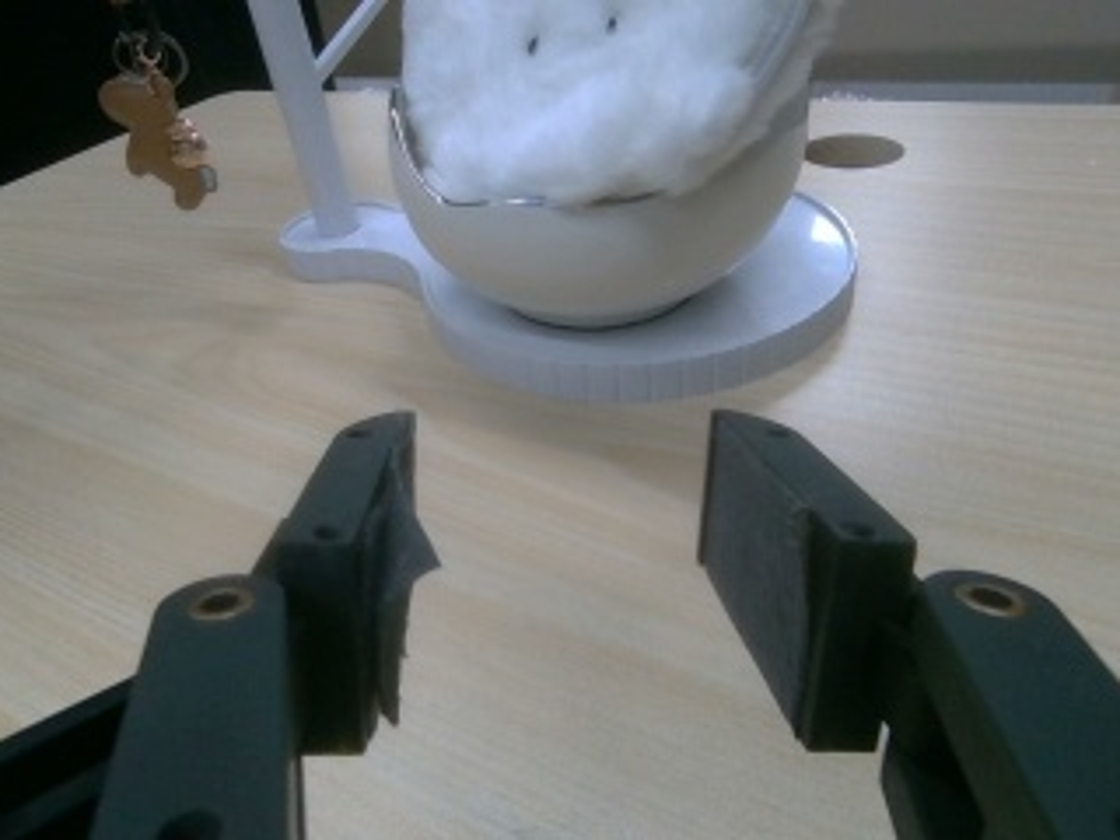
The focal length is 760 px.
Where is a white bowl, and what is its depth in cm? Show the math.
Location: (600, 264)
Endpoints: (409, 211), (783, 205)
Size in the image = √((783 - 409)² + (211 - 205)²) = 374 px
Actual size ≈ 11.4 cm
Depth = focal length × actual size / size in the image = 760 × 11.4 / 374 = 23.2 cm
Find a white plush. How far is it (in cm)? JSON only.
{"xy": [579, 96], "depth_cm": 20.6}
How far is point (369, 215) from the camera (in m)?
0.373
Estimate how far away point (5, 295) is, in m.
0.391
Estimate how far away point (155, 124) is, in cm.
30.8
